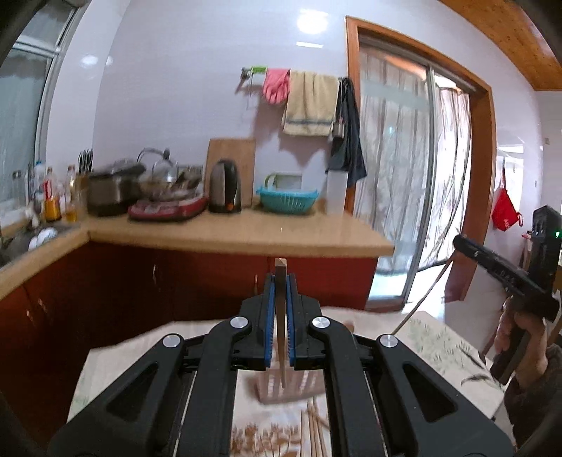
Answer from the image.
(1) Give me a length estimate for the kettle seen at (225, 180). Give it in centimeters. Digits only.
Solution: 22.3
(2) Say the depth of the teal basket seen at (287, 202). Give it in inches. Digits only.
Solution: 35.4
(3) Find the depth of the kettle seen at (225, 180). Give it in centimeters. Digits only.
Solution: 84.3
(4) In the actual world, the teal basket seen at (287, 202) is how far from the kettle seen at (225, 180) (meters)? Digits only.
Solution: 0.274
